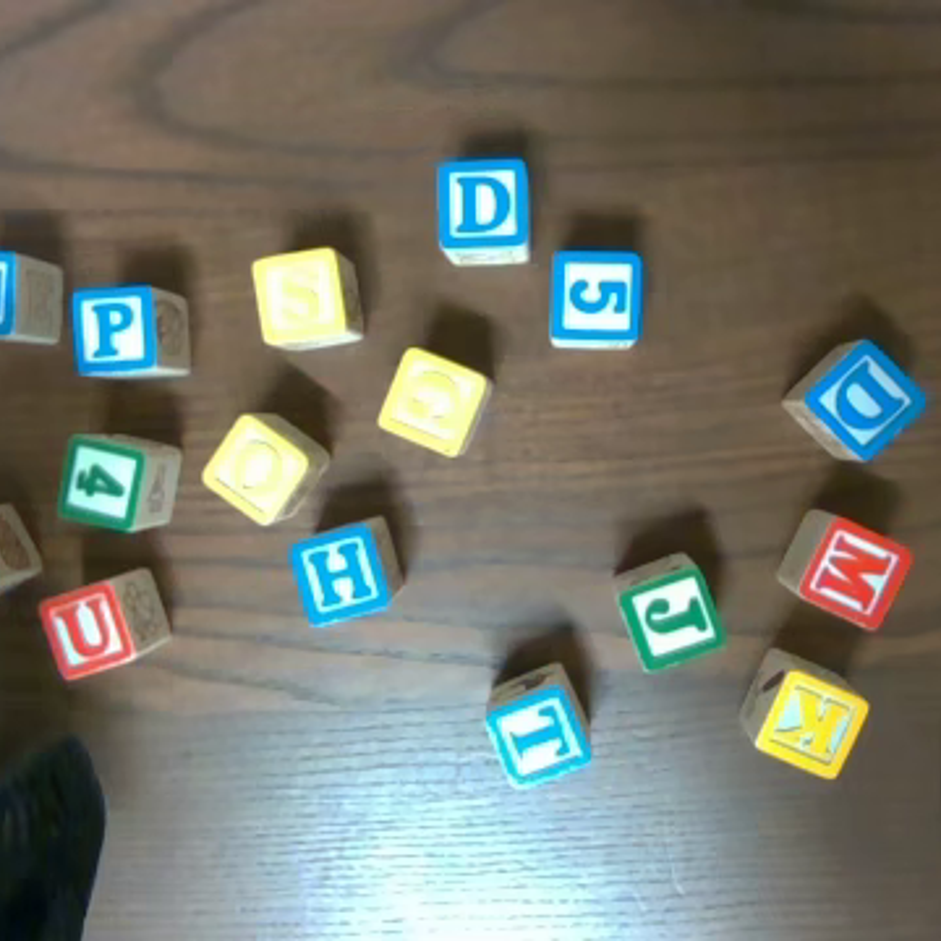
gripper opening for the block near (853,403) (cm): 3.4
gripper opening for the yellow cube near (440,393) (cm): 3.1
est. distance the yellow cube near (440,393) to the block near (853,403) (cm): 13.9
